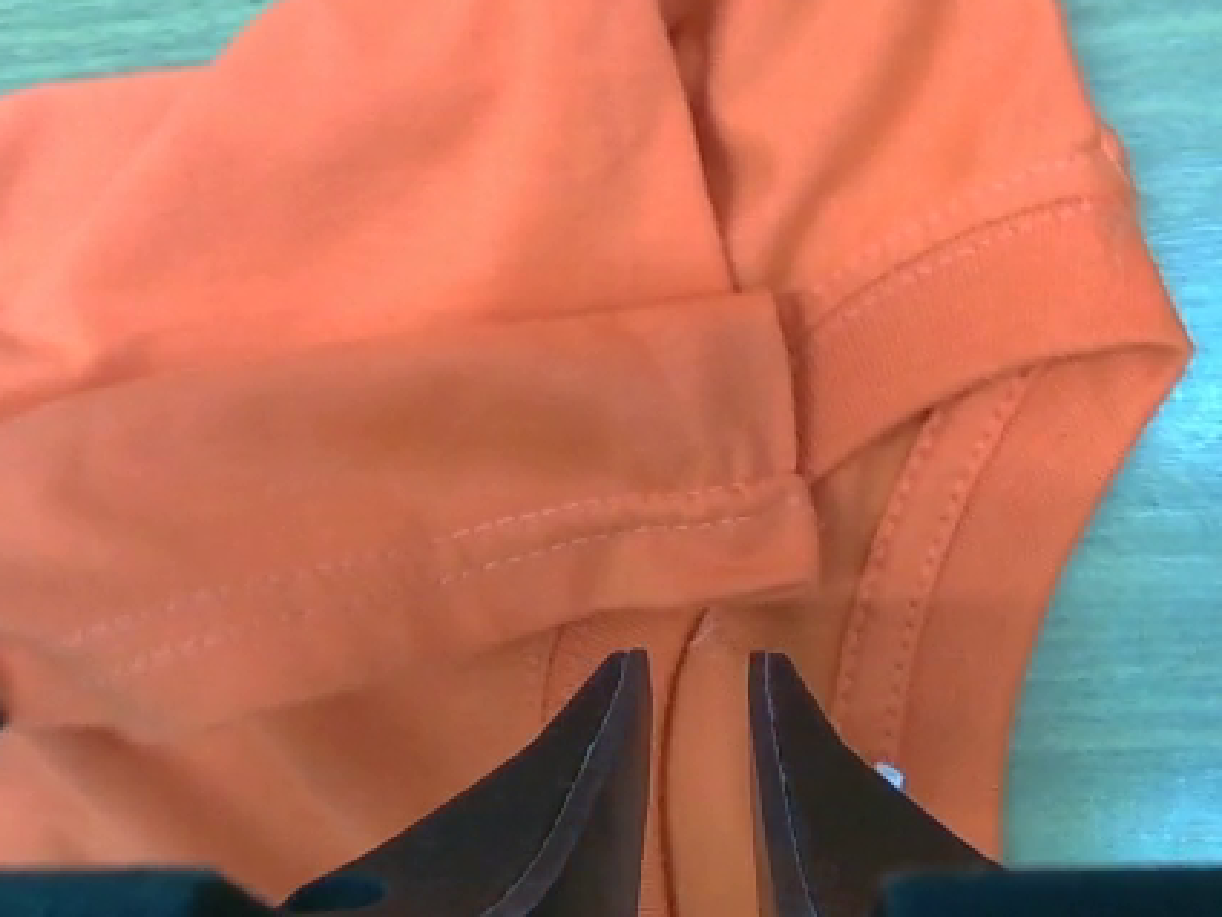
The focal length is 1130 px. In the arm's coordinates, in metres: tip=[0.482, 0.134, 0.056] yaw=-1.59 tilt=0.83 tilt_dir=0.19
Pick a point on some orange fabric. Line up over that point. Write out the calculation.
Orange fabric: pixel (639, 265)
Spot straight below the gripper: (746, 642)
Error right in the picture ≈ -0.012 m
Error up in the picture ≈ 0.058 m
Picture right, in the arm's axes = (cos(yaw), sin(yaw)) = (cos(-1.59), sin(-1.59)) = (-0.019, -1.000)
Picture up, in the arm's axes = (-sin(yaw), cos(yaw)) = (1.000, -0.019)
Move = error right × picture right + error up × picture up = -0.012 × (-0.019, -1.000) + 0.058 × (1.000, -0.019) = (0.058, 0.011) m
Goal = tip + move = (0.482, 0.134) + (0.058, 0.011) = (0.540, 0.145) m
Distance to move = √(0.058² + 0.011²) = 0.059 m
Lined up before the move (within 0.02 m)? 0.059 ≥ 0.02, so no
